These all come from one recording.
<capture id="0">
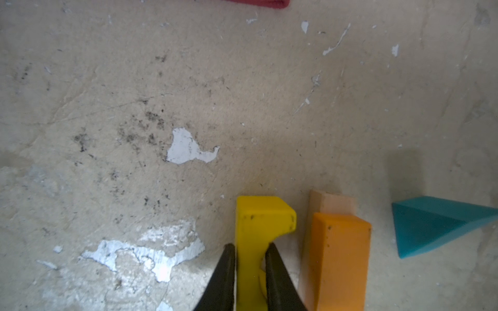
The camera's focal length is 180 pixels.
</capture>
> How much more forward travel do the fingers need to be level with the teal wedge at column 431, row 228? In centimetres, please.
1.3 cm
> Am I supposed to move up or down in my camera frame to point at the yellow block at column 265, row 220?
Up
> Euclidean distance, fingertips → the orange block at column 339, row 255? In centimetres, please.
4.9 cm
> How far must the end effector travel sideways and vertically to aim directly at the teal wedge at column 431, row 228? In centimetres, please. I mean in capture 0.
Right by 11.2 cm and up by 0.2 cm
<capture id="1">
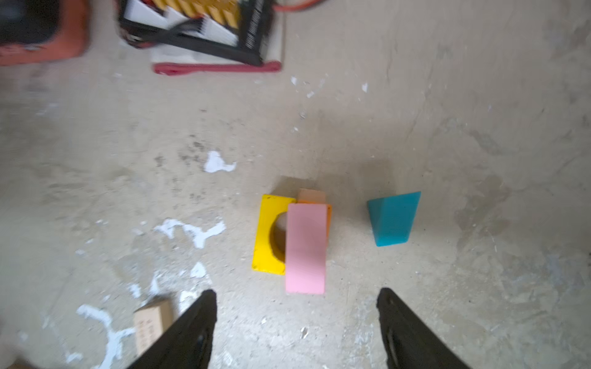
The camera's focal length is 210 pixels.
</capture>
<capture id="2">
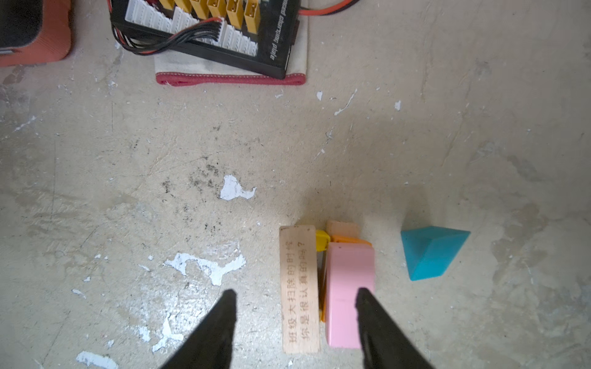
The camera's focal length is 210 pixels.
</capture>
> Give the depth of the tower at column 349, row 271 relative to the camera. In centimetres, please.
13.6 cm
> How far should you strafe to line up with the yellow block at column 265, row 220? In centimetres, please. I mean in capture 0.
Right by 0.9 cm
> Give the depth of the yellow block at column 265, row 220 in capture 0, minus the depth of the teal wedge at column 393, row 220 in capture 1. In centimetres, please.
-8.7 cm
